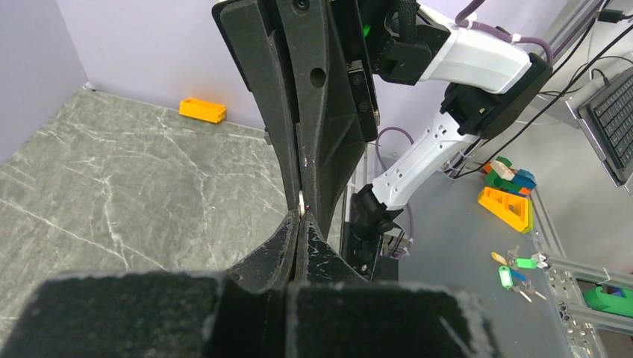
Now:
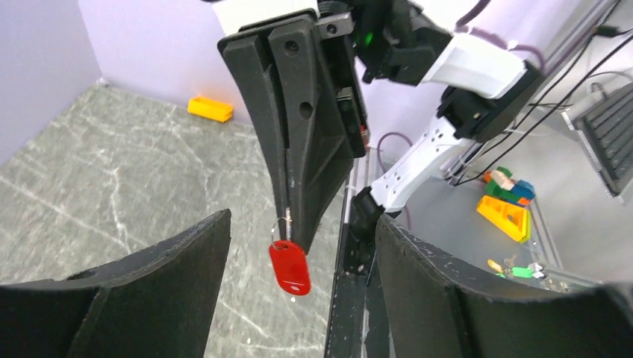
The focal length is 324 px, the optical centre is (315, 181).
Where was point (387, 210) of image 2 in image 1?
[388, 208]
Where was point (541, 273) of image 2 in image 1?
[545, 263]
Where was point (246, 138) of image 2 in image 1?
[241, 138]
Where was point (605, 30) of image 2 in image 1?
[607, 14]
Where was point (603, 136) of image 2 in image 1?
[607, 124]
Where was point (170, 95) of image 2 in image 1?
[160, 97]
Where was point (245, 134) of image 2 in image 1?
[239, 135]
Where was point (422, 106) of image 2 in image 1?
[423, 100]
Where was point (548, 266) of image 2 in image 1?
[551, 256]
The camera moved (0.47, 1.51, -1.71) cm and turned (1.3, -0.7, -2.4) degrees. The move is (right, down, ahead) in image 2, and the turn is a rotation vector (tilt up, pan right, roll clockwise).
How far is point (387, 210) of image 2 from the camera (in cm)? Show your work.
Match in image 1: (388, 208)
Lens distortion: small
Without the rotation = (388, 208) rotated by (-1.3, 0.7, 2.4) degrees = (391, 219)
Shift in y = 219 - 210 = 9 px, too small to triangulate
Depth by eye ~ 60.4 cm
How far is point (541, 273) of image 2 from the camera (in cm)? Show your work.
Match in image 1: (545, 263)
Lens distortion: small
Without the rotation = (545, 263) rotated by (-1.3, 0.7, 2.4) degrees = (549, 281)
Shift in x = 549 - 541 = 8 px, too small to triangulate
Depth by eye ~ 77.6 cm
